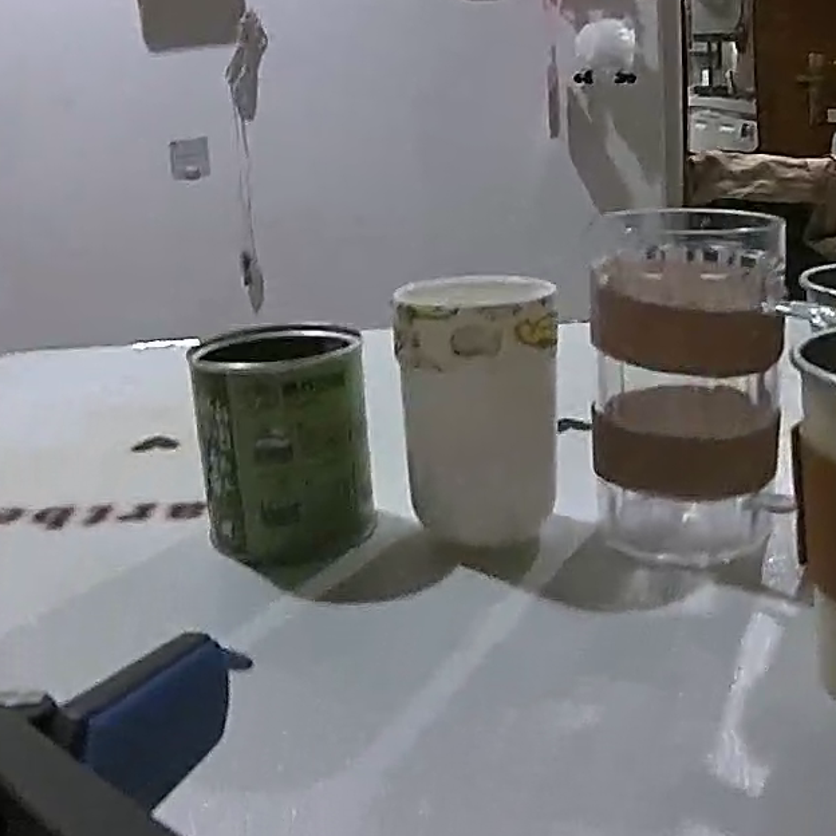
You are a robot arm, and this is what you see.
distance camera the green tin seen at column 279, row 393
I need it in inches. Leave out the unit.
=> 14.4
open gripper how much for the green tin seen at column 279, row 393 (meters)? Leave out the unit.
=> 0.067
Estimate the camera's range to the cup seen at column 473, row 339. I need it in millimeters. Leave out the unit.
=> 358
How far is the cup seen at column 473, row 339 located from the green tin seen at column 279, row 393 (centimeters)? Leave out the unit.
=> 7.7
